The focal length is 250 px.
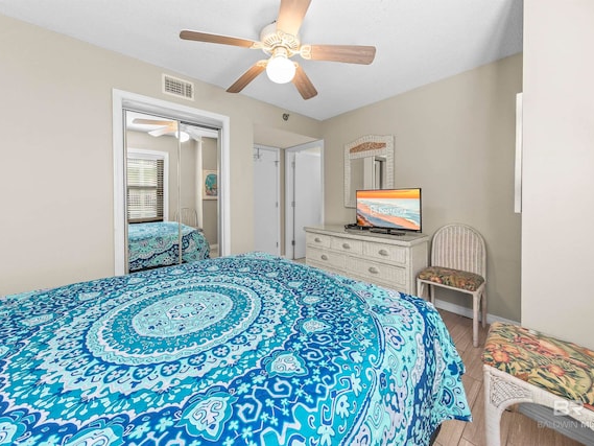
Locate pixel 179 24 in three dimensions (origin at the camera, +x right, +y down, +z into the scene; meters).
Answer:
(-0.89, -1.49, 1.87)

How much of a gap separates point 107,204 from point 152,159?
2.03 feet

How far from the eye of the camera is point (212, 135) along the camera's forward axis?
2938 millimetres

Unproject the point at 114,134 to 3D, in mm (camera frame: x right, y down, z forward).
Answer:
(-1623, -786, 2188)

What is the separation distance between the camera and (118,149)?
2218 mm

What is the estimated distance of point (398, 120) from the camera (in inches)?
122

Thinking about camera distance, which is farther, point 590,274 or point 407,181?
point 407,181

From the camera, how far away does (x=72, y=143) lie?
6.55 feet

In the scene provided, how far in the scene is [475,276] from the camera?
2368 millimetres

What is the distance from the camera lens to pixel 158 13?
1.75 m

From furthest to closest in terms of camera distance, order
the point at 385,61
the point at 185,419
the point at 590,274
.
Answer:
the point at 385,61, the point at 590,274, the point at 185,419

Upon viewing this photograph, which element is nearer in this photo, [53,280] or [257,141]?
[53,280]

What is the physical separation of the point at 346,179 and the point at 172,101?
93.4 inches

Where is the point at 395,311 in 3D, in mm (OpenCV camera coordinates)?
(404, 368, 1062)

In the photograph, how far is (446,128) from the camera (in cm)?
273

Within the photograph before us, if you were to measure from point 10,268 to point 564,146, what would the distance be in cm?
361

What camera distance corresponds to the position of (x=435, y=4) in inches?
67.2

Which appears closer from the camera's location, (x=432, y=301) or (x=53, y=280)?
(x=53, y=280)

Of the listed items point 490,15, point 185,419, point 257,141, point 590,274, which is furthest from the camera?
point 257,141

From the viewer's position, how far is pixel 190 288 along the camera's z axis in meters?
1.26

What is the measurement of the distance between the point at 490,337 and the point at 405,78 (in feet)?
8.20

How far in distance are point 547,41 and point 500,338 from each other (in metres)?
1.62

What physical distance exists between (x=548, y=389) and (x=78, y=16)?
3.44 m
